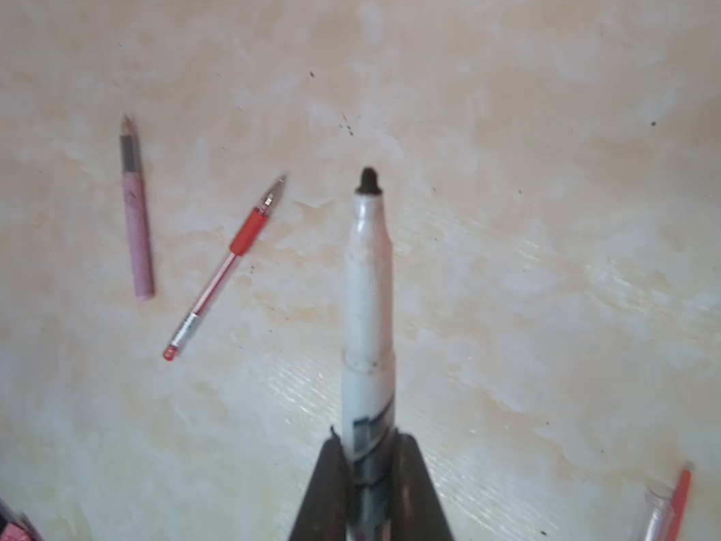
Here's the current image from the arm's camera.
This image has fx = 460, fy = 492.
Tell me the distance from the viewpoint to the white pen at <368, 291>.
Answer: Approximately 7.4 centimetres
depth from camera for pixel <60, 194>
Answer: Approximately 35.6 centimetres
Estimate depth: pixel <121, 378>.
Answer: Approximately 33.8 centimetres
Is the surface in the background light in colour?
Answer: Yes, it's pale beige.
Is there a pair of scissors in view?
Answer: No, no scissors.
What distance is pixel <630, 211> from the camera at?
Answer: Approximately 20.4 centimetres
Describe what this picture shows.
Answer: A gripper holds a white marker with a dark tip above a pale, mottled surface where a red pen, a pinkish pencil-like item and a few other things lie near the edges.
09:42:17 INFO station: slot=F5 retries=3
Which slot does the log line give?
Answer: The log line gives slot F5.
